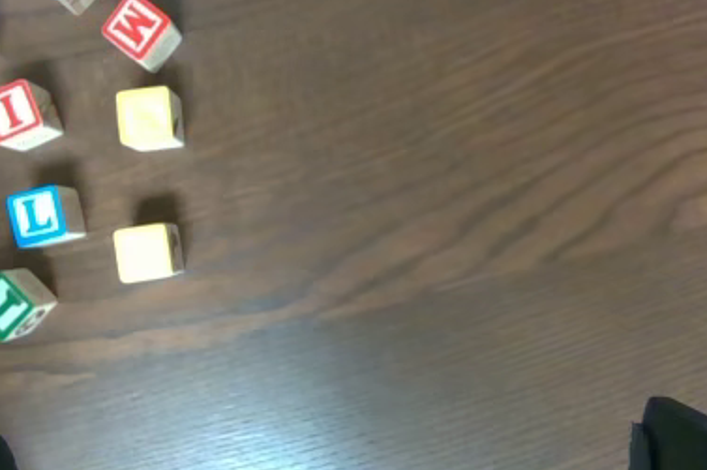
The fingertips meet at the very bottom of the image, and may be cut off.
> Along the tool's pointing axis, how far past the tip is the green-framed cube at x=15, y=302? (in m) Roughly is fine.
Looks like 0.23 meters.
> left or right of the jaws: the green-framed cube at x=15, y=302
Hmm, left.
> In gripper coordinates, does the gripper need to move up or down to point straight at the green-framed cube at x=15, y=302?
You'd move down.
